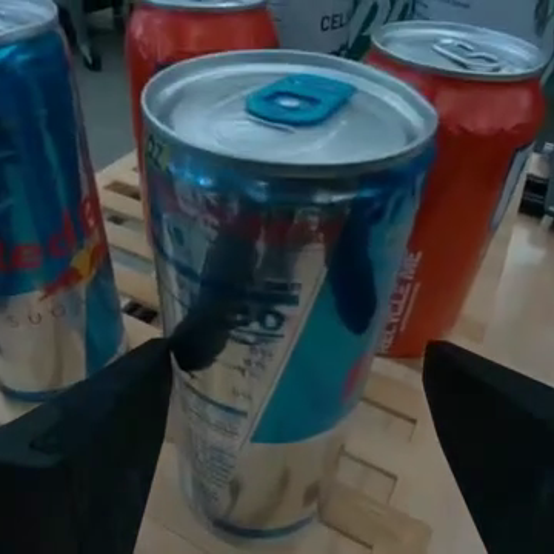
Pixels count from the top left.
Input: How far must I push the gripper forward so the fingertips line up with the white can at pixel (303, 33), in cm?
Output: 19.0 cm
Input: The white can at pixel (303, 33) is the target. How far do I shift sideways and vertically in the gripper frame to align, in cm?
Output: right by 0.9 cm and up by 8.9 cm
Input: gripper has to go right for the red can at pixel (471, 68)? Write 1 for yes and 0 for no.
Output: 1
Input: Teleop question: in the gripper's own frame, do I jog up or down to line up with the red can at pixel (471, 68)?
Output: up
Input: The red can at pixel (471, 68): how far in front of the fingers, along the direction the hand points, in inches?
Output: 2.3 in
